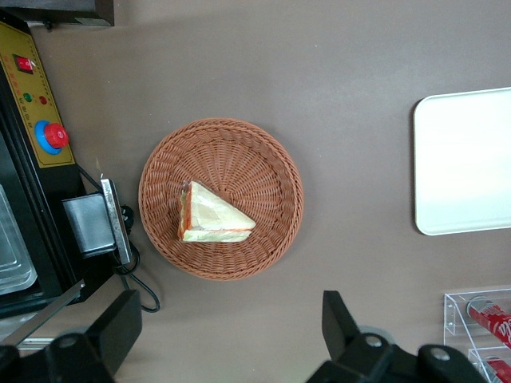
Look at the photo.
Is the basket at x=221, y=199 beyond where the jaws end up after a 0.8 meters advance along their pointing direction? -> no
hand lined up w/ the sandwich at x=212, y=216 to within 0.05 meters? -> no
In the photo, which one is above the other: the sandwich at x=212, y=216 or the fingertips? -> the sandwich at x=212, y=216
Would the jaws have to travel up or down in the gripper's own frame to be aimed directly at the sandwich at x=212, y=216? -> down
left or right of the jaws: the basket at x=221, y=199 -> left
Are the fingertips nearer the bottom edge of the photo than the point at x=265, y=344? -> no
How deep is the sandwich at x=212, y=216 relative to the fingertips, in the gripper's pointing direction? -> 0.348 meters
